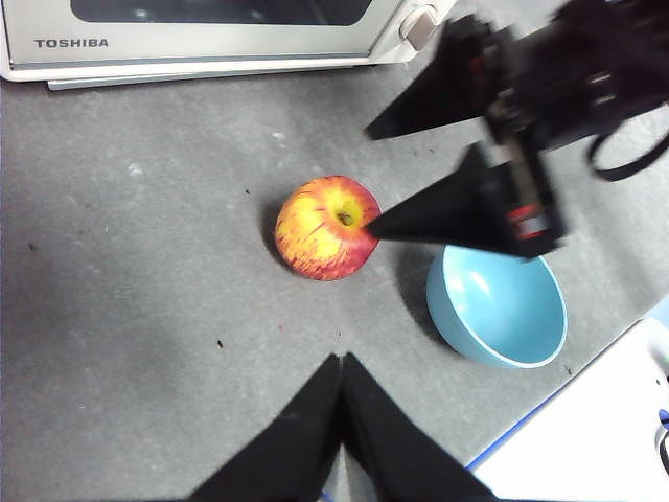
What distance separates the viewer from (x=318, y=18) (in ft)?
1.250

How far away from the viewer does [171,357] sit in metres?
0.293

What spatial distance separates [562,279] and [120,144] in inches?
17.18

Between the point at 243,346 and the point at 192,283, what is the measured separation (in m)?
0.054

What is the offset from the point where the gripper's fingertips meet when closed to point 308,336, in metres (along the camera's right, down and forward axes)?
(-0.025, 0.031, 0.218)

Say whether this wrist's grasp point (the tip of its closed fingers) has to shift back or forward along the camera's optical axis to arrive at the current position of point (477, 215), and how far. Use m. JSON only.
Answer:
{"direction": "forward", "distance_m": 0.131}

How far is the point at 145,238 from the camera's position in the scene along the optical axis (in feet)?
1.044

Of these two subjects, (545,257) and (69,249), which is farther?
(545,257)

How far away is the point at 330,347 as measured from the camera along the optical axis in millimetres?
345

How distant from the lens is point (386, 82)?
0.515 metres

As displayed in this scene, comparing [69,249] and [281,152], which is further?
[281,152]

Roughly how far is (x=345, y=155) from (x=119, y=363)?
259mm

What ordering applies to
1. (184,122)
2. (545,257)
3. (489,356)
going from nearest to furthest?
1. (489,356)
2. (184,122)
3. (545,257)

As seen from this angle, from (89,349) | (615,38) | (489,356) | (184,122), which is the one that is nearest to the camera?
(615,38)

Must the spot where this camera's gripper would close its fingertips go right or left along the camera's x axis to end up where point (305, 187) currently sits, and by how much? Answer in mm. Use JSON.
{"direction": "left", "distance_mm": 26}

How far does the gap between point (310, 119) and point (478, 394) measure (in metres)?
0.281

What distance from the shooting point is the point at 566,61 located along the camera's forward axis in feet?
0.773

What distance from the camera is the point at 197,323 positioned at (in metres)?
0.309

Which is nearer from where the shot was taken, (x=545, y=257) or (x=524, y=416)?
(x=524, y=416)

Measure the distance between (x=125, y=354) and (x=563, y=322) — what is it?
31.5 cm

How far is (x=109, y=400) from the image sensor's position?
0.880 feet

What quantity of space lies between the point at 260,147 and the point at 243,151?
1.7cm

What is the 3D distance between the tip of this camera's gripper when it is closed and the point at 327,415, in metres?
0.030

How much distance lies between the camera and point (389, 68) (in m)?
0.529

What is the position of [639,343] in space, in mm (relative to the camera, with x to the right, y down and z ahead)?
(317, 98, 510)

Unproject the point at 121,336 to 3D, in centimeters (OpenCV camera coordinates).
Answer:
(-13.2, 5.1, 28.5)

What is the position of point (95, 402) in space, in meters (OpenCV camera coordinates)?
(-0.137, 0.084, 0.265)
